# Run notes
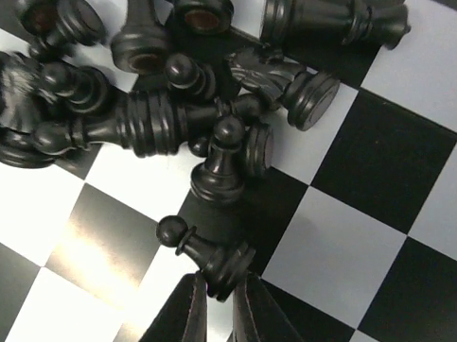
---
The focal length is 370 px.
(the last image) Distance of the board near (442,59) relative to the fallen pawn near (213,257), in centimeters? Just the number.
8.7
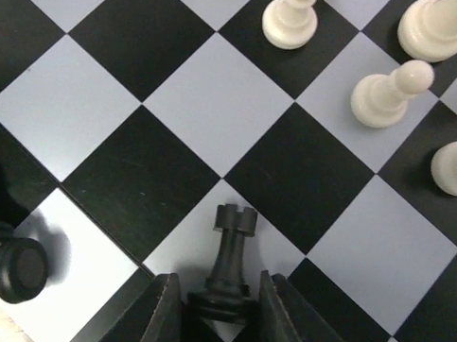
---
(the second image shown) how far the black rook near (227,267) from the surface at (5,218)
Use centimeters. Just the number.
6.1
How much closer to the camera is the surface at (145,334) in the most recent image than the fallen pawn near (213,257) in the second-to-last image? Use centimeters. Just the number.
2.7
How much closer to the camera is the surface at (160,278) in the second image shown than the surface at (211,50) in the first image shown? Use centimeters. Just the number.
2.7
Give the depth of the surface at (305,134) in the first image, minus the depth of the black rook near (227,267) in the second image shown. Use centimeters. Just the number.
2.0
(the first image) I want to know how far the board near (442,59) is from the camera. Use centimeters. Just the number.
10.9
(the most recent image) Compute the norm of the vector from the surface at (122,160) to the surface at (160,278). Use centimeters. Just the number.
3.5
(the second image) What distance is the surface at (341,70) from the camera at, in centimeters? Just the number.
11.2
